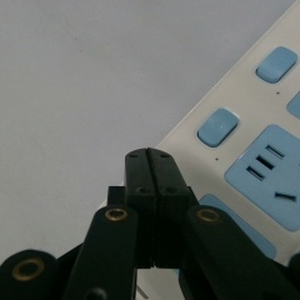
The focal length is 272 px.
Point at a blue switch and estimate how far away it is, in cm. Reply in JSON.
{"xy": [218, 128], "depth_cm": 12.1}
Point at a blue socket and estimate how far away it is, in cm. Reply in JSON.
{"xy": [285, 175], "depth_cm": 11.0}
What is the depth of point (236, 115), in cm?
12.4
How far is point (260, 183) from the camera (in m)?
0.11
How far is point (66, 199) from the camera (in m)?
0.16
